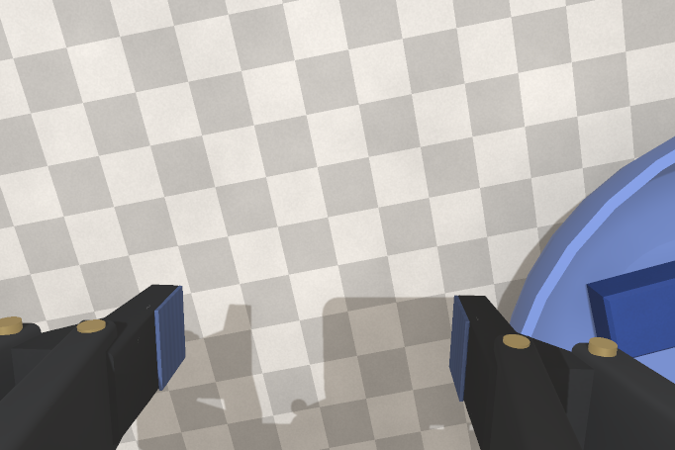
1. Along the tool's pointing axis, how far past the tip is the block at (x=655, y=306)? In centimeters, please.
Still 5.6 centimeters.
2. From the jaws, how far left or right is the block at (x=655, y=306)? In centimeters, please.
Estimate: 11.0 centimeters to the right.
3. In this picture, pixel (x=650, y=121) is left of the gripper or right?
Should be right.
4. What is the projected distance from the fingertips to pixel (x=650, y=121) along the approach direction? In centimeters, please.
7.8 centimeters or so.
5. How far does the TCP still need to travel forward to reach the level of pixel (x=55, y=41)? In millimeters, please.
About 71 millimeters, forward only.
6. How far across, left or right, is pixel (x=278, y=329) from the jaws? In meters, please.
Something like 0.022 meters to the left.
